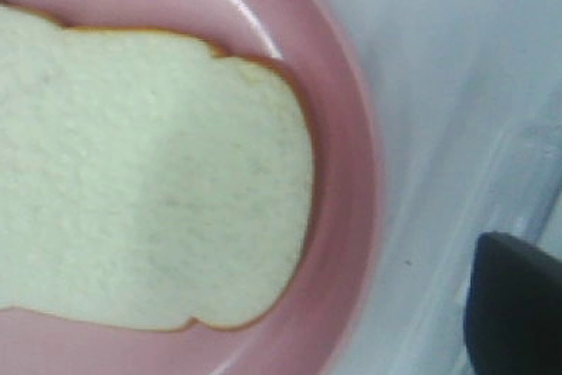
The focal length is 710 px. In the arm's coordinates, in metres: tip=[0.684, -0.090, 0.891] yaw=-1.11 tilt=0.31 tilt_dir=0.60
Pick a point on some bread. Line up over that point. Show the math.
Bread: pixel (125, 172)
Going straight down, the gripper lands at: (188, 182)
Error right in the picture ~ -0.021 m
Error up in the picture ~ 0.004 m
Picture right, in the arm's axes = (cos(yaw), sin(yaw)) = (cos(-1.11), sin(-1.11)) = (0.445, -0.896)
Picture up, in the arm's axes = (-sin(yaw), cos(yaw)) = (0.896, 0.445)
Move = error right * picture right + error up * picture up = -0.021 * (0.445, -0.896) + 0.004 * (0.896, 0.445) = (-0.006, 0.021) m
Target = tip + move = (0.684, -0.090) + (-0.006, 0.021) = (0.678, -0.069) m
Distance to move = sqrt((-0.006)**2 + 0.021**2) = 0.022 m
Lined up before the move (within 0.02 m)? 0.022 >= 0.02, so no
